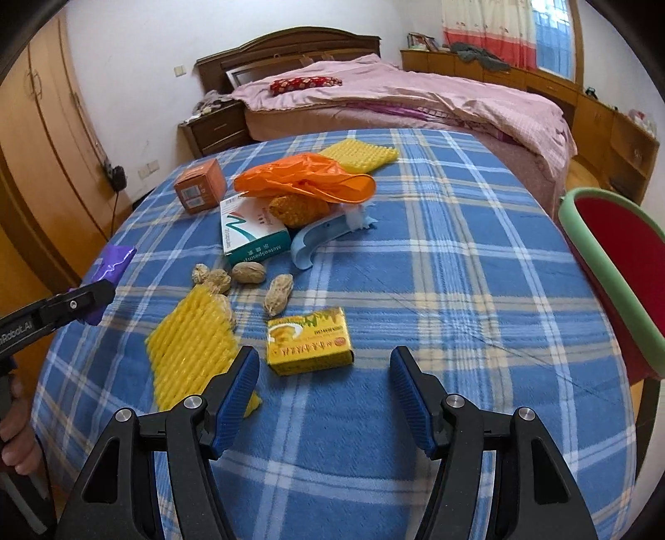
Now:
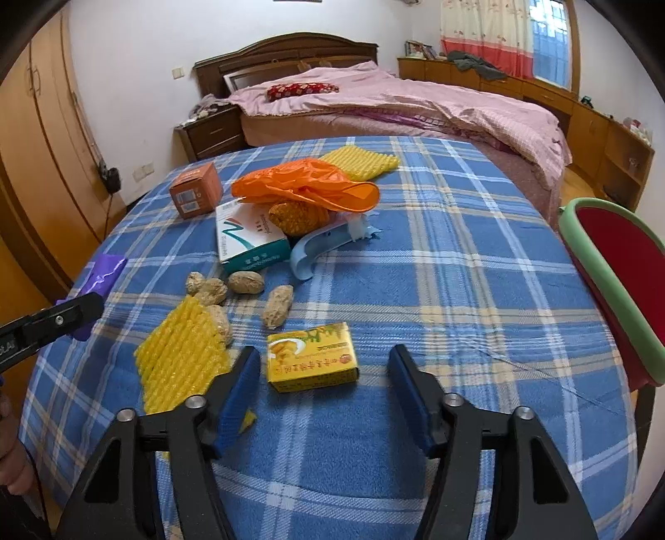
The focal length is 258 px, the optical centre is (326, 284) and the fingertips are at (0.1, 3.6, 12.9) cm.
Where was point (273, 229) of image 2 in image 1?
[274, 222]
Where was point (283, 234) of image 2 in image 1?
[283, 225]
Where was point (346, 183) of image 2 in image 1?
[342, 176]
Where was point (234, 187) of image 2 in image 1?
[236, 183]
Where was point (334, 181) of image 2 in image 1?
[332, 174]
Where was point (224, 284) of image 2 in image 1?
[227, 274]
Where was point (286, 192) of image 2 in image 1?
[286, 186]
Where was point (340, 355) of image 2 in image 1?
[334, 339]
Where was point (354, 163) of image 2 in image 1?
[354, 156]
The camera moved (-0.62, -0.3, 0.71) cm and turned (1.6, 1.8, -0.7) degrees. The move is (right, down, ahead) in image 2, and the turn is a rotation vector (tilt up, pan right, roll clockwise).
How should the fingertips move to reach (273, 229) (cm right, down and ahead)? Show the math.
Match in image 1: (274, 222)
Lens distortion: small
Without the rotation = (274, 222) rotated by (-1.6, -1.8, 0.7) degrees = (267, 229)
Shift in x = 267 - 273 = -6 px, too small to triangulate
Depth by eye ≈ 17.9 cm
Right of the camera = (x - centre x) × depth / focal length = (273 - 326) × 17.9 / 258 = -3.7 cm
Down from the camera = (y - centre y) × depth / focal length = (229 - 284) × 17.9 / 258 = -3.8 cm
Offset = (right, down, depth) - fingertips = (-3.7, -3.8, 17.9) - (0.1, 3.6, 12.9) = (-3.8, -7.4, 5.0) cm
Between the fingers? no
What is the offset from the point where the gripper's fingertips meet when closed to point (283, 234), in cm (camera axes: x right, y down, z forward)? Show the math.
Match in image 1: (283, 225)
Lens distortion: small
Without the rotation = (283, 225) rotated by (-1.6, -1.8, 0.7) degrees = (276, 232)
Shift in x = 276 - 283 = -7 px, too small to triangulate
Depth by eye ≈ 17.3 cm
Right of the camera ≈ -3.0 cm
Down from the camera ≈ -3.5 cm
Offset = (right, down, depth) - fingertips = (-3.0, -3.5, 17.3) - (0.1, 3.6, 12.9) = (-3.1, -7.1, 4.4) cm
Between the fingers? no
